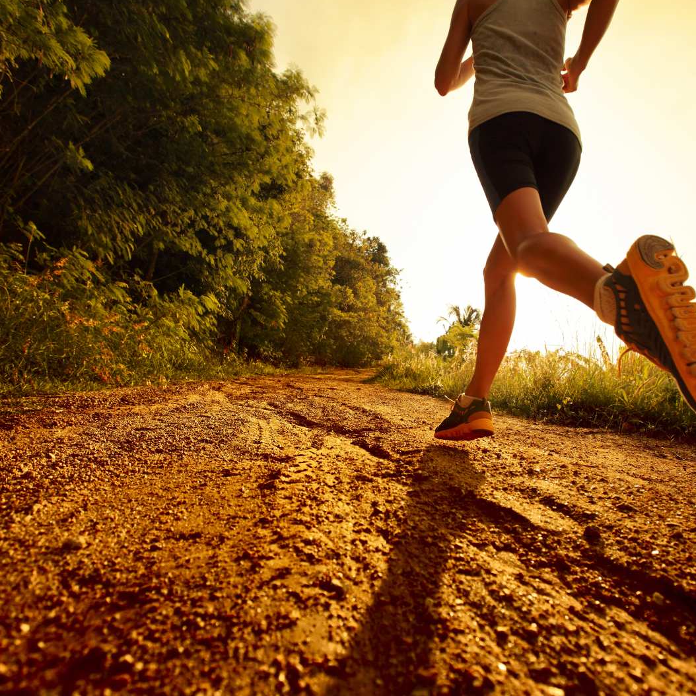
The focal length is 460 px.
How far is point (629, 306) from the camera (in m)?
1.062
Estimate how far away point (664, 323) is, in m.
1.051
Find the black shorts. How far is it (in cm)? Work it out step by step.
Location: (525, 157)
Edge pixels: (468, 144), (575, 170)
Size in the image = sqrt((575 - 468)**2 + (170 - 144)**2) = 110 px
Real size ~ 33.0 cm
Distance from the camera = focal length * real size / size in the image = 460 * 33.0 / 110 = 138.0 cm
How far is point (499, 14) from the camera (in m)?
1.485
